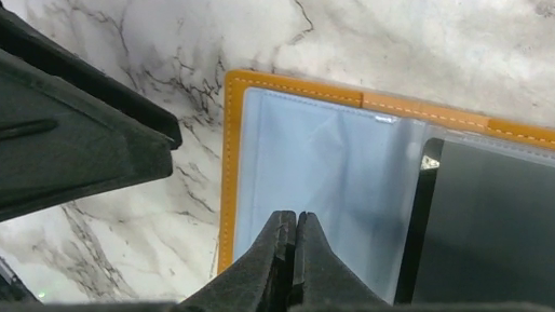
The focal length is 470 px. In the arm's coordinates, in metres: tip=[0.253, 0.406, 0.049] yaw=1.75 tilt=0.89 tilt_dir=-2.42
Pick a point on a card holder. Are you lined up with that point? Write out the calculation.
Card holder: pixel (329, 146)
Going straight down, the gripper lands at: (344, 203)
Error right in the image: about -0.005 m
Error up in the image: about 0.021 m
Image right, in the arm's axes = (cos(yaw), sin(yaw)) = (cos(1.75), sin(1.75)) = (-0.178, 0.984)
Image up, in the arm's axes = (-sin(yaw), cos(yaw)) = (-0.984, -0.178)
Move = error right * image right + error up * image up = -0.005 * (-0.178, 0.984) + 0.021 * (-0.984, -0.178) = (-0.020, -0.009) m
Goal = tip + move = (0.253, 0.406) + (-0.020, -0.009) = (0.233, 0.397) m
Distance to move = sqrt((-0.020)^2 + (-0.009)^2) = 0.022 m
Lined up (within 0.02 m)? 0.022 >= 0.02, so no
